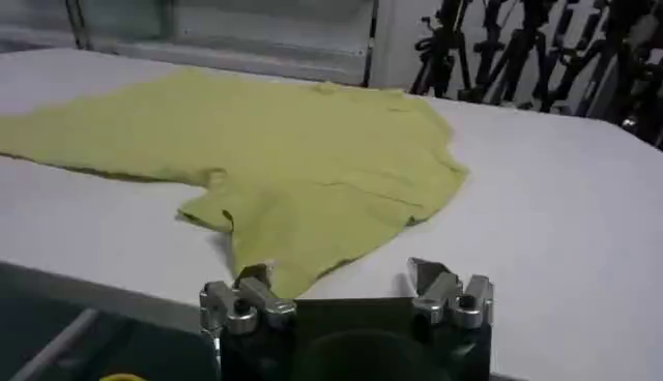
The scene depth at pixel <392, 276> is 238 mm.
From where the picture was taken, pixel <429, 170> is about 388 mm away.
Pixel <28, 74> is at a depth of 587 mm.
Pixel <463, 277> is at a depth of 243 mm.
Judging by eye, pixel <207, 270> is 229 mm from the camera.
Comparing how far pixel <508, 166> and pixel <347, 173> are from the camera, the nearer is pixel <347, 173>.
distance from pixel <28, 74> to pixel <207, 270> is roughly 629 mm
